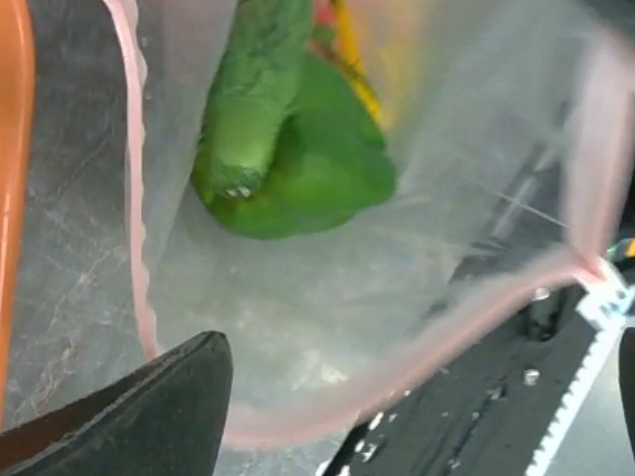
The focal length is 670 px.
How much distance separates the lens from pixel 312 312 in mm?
368

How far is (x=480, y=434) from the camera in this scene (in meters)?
0.401

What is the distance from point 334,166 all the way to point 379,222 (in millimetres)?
129

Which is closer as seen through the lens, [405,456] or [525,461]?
[405,456]

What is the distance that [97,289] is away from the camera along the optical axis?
0.331m

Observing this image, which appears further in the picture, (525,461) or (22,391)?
(525,461)

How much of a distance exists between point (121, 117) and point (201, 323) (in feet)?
0.349

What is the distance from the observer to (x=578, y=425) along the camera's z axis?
43.2 centimetres

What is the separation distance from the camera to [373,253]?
1.253 ft

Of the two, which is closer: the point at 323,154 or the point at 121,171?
the point at 323,154

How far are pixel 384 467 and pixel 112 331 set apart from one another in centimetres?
16.4

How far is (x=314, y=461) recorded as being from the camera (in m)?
0.362

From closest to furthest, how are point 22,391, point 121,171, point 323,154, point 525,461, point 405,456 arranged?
point 323,154
point 22,391
point 121,171
point 405,456
point 525,461

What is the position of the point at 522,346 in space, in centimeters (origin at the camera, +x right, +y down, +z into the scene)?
(13.3, 7.1, 41.9)

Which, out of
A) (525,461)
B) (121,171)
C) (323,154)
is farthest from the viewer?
(525,461)

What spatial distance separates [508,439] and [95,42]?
0.321 metres

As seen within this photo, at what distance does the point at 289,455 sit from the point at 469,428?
0.115 meters

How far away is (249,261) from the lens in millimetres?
357

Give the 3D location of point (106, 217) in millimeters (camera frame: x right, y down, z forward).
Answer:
(-97, -9, 336)

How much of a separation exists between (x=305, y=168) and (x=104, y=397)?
152 mm

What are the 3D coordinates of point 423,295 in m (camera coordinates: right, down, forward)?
(0.062, 0.034, 0.389)

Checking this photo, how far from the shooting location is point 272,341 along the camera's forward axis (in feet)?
1.178

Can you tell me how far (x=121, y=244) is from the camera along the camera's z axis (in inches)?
13.25
